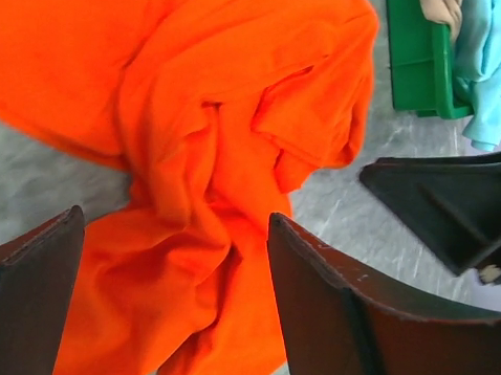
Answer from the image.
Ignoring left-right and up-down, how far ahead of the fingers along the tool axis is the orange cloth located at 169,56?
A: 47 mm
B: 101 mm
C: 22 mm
B
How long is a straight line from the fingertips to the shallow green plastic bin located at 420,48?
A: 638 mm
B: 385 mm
B
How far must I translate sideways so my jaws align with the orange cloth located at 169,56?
6 mm to the left.
